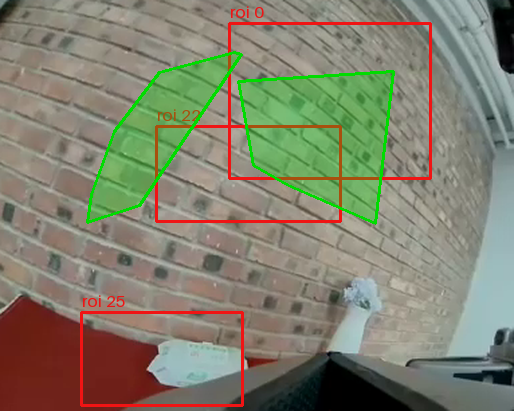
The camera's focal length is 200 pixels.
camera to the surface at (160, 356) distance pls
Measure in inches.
13.2 inches
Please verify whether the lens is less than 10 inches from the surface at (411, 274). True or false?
false
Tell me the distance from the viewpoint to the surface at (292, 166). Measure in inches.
21.2 inches
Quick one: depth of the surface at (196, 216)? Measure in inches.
18.7 inches
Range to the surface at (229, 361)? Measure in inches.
13.9 inches
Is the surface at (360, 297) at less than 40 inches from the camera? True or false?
true
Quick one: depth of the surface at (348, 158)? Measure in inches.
23.0 inches
